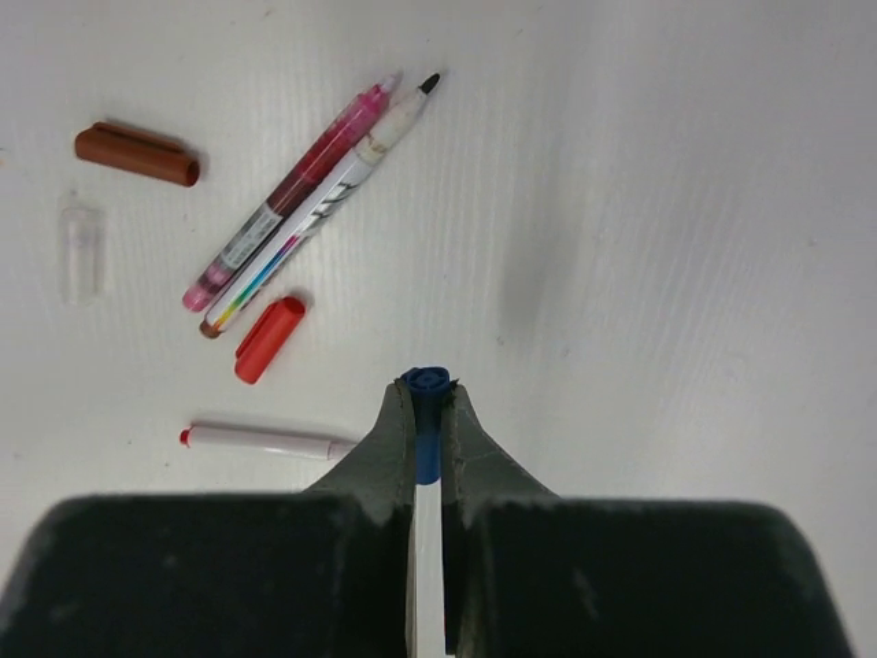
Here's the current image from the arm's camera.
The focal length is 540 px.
Q: Without touching the camera, which way should the red cap at pixel (284, 314) be moved sideways so that it's centred horizontally in the frame?
A: Right.
Q: in the image, relative to the pink pen at pixel (361, 115), is the brown cap at pixel (117, 147) left or right?
A: Left.
Q: Is the gripper opening of 3 cm too narrow to fit around the brown cap at pixel (117, 147)?
A: No.
Q: From the viewpoint of the camera, is the white pen at pixel (358, 165) to the right or left of the brown cap at pixel (117, 147)?
A: Right.
Q: Does the red cap at pixel (284, 314) need to move down or up in the image so that it reaches the pink pen at pixel (361, 115)?
A: Up.
Q: Is the red cap at pixel (284, 314) too wide to fit in a gripper that opens to 3 cm?
A: No.
